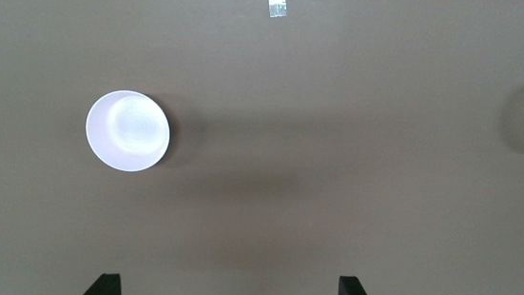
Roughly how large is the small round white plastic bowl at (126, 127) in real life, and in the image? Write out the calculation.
Physical size ≈ 11.9 cm
Edges: (86, 130), (168, 130)
Size in the image = 168 − 86 = 82 px
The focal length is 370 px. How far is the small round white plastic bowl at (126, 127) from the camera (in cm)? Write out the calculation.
Depth = focal length × physical size ÷ size in the image = 370 × 11.9 ÷ 82 = 53.7 cm
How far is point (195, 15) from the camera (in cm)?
52.6
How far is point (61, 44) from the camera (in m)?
0.534
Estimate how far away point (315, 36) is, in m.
0.536
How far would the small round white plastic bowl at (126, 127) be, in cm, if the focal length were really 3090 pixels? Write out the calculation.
Depth = focal length × physical size ÷ size in the image = 3090 × 11.9 ÷ 82 = 448.4 cm
